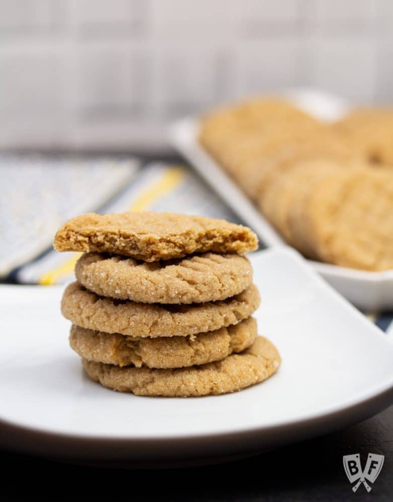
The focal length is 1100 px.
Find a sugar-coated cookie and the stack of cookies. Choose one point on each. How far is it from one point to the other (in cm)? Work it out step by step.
Sugar-coated cookie: pixel (192, 375), depth ≈ 37.1 cm
Stack of cookies: pixel (164, 304), depth ≈ 37.2 cm
Difference in the image plane ≈ 2.6 cm
Depth difference = 37.2 - 37.1 = 0.1 cm
Total distance = √(difference in the image plane² + depth difference²) = √(2.6² + 0.1²) = 2.6 cm
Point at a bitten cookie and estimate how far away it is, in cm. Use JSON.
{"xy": [153, 236], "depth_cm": 36.8}
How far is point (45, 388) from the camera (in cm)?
37.0
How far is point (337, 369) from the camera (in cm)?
38.2
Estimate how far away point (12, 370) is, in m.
0.384
